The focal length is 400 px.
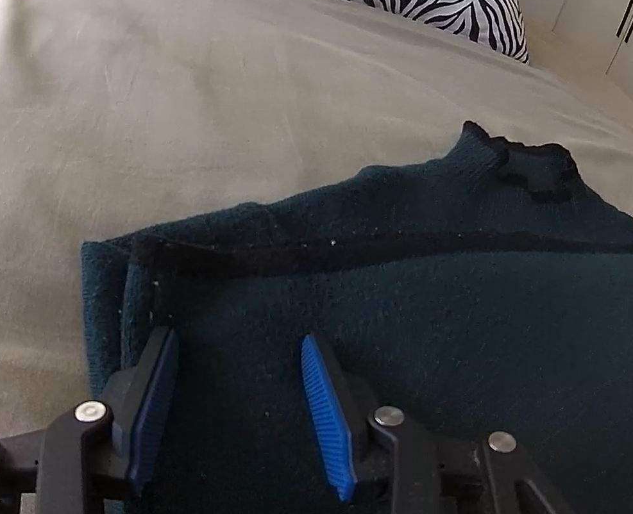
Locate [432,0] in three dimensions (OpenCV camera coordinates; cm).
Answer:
(19.9, -38.0, 49.2)

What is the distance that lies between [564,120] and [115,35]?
51.1cm

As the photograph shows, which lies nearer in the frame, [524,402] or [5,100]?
[524,402]

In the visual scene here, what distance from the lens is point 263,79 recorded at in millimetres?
245

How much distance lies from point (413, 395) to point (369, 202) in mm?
86

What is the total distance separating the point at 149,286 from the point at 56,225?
0.06 meters

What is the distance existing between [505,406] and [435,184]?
0.12 meters

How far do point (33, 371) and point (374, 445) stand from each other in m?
0.10

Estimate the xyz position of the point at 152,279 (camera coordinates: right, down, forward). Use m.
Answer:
(-0.052, 0.008, 0.119)

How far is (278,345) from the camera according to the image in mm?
121

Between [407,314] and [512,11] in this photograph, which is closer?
[407,314]

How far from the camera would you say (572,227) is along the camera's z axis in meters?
0.22

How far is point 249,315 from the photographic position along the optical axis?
125 millimetres

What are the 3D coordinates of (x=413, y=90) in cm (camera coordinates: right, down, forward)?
(8.7, -13.7, 30.5)

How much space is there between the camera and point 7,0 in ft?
0.87

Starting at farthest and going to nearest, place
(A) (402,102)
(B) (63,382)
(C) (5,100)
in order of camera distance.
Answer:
(A) (402,102) → (C) (5,100) → (B) (63,382)

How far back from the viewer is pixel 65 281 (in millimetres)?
118

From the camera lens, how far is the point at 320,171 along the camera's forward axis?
198 mm

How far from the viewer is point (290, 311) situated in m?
0.13

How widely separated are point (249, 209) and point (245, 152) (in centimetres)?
5.5

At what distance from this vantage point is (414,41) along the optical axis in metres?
0.41

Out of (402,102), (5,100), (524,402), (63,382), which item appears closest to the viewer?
(63,382)

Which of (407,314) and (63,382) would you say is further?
(407,314)
